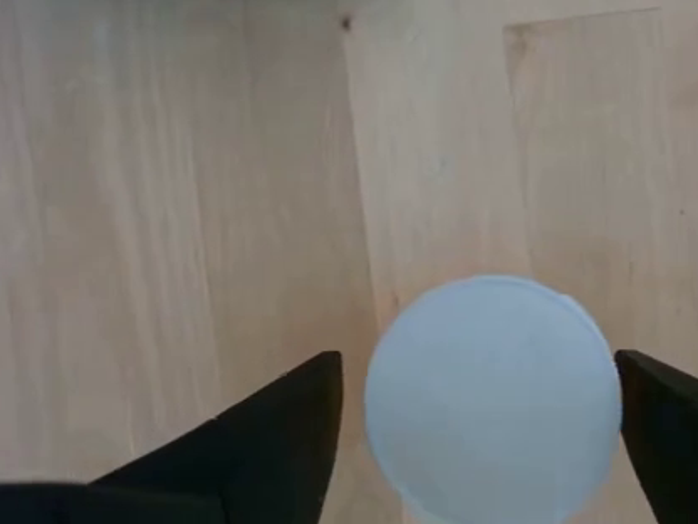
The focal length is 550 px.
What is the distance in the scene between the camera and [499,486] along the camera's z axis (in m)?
0.09

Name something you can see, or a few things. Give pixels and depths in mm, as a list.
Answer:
- white cap (492, 400): 87 mm

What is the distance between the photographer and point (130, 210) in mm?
166

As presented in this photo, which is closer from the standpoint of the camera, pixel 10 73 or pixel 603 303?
pixel 603 303

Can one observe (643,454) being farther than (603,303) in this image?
No

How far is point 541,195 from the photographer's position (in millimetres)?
151

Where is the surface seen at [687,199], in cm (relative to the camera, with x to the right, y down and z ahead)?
(9.8, -1.8, 14.6)

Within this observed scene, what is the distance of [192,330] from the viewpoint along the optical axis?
0.534 feet

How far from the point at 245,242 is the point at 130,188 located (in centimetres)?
3.7

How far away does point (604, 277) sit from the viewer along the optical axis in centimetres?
14.8

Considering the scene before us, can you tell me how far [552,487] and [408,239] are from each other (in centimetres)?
8.5

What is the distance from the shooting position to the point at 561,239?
0.15 meters

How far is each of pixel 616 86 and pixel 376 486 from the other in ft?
0.44

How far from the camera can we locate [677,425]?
7.5cm

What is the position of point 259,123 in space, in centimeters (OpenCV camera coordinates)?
(-2.5, -4.0, 16.2)

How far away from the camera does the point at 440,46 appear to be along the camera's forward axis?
0.513 feet

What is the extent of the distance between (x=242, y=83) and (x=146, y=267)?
0.196ft

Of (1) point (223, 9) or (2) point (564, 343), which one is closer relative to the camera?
(2) point (564, 343)
